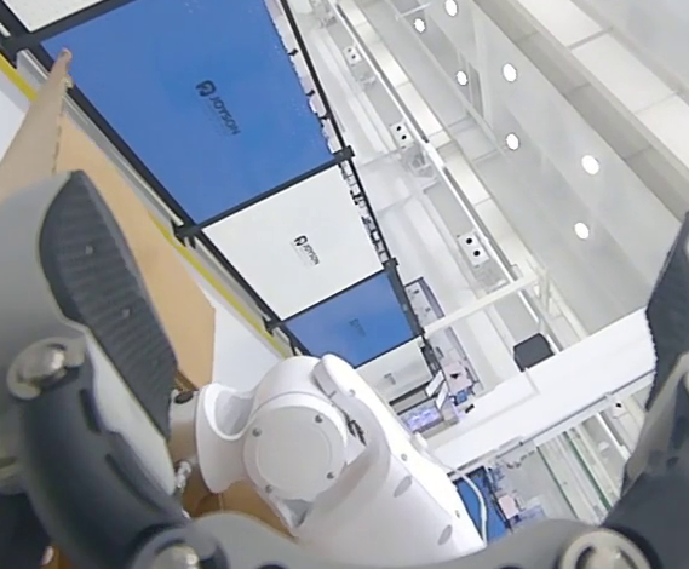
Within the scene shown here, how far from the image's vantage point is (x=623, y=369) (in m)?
5.96

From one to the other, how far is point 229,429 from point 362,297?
4286 millimetres

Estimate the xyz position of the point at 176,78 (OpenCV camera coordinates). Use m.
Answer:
(-0.827, -1.004, 2.765)

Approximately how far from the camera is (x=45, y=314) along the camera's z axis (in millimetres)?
87

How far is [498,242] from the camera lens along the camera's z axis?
753.3 cm

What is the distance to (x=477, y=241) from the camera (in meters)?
7.59

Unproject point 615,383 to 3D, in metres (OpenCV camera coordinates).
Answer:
(2.781, 1.022, 5.954)

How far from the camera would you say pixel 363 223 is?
417.8 centimetres

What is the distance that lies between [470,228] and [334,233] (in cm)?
388.5

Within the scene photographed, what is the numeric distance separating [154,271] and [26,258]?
0.51 metres

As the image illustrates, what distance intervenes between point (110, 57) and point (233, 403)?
2.56 metres

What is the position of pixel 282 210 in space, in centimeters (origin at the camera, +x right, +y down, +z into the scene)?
(-39.8, -48.7, 380.8)

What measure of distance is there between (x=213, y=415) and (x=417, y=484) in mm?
175

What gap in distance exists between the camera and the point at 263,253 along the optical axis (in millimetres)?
4089

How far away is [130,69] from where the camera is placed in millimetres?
2657

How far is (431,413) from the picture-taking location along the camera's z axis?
6813mm

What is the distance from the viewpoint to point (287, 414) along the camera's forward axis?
44.3cm
